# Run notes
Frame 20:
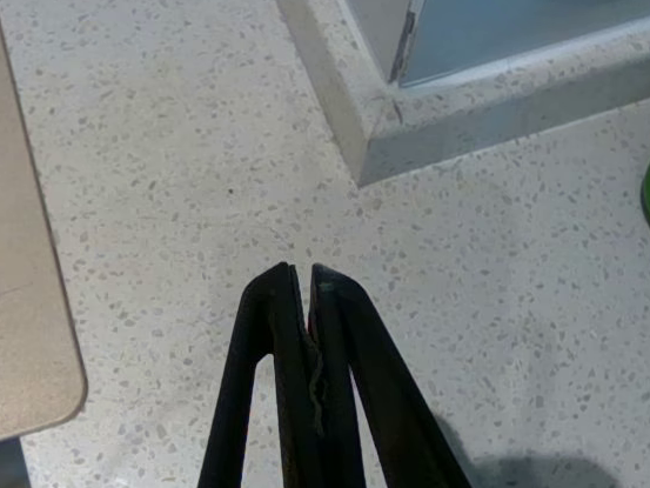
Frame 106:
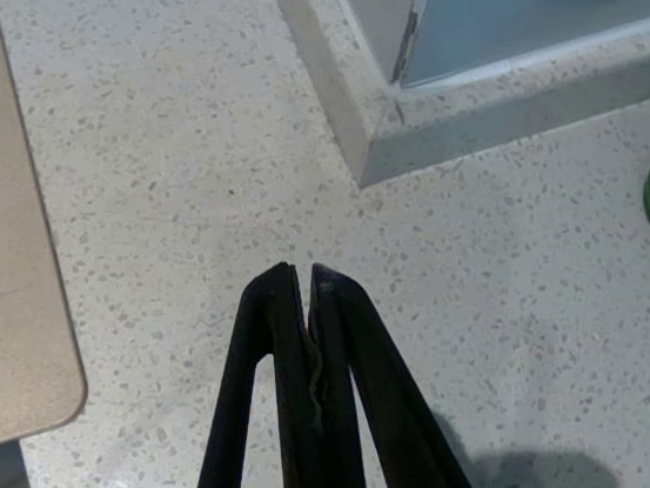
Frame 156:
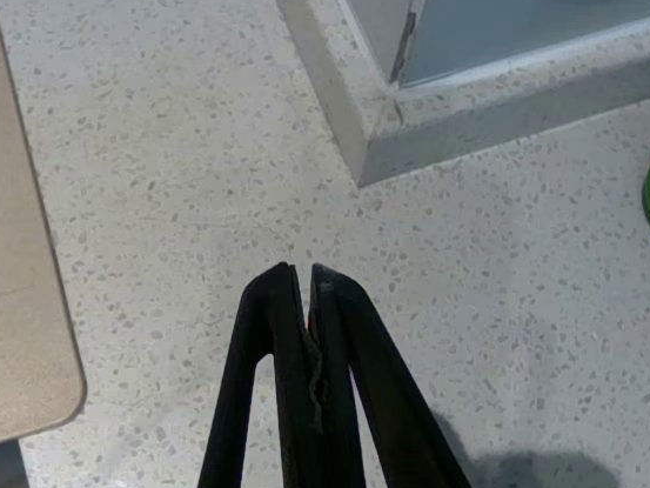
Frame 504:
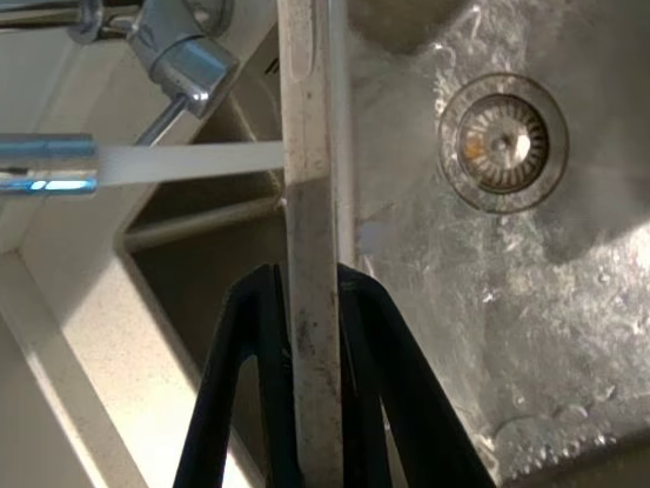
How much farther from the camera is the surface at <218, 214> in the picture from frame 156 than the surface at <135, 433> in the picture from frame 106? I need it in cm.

4.6 cm

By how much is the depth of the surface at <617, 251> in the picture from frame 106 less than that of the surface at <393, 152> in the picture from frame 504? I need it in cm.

45.6 cm

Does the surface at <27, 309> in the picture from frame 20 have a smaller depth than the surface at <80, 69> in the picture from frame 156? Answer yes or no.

yes

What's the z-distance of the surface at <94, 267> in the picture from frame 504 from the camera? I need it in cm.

79.5 cm

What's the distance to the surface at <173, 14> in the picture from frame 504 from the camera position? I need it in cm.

50.5 cm

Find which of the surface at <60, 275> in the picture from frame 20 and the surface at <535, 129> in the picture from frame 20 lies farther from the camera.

the surface at <535, 129> in the picture from frame 20

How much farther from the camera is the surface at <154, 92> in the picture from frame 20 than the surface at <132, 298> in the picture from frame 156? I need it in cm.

5.0 cm

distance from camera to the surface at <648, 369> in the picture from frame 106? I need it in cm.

33.2 cm

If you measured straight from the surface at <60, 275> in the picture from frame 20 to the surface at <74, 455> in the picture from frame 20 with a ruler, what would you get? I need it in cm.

8.1 cm

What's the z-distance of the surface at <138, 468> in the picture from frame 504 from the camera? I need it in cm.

80.0 cm

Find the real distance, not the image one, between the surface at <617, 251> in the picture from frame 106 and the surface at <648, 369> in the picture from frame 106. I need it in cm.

5.5 cm

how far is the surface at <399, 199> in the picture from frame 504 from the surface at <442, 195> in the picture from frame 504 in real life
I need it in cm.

6.1 cm

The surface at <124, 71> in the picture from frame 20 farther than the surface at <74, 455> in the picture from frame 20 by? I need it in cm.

8.3 cm

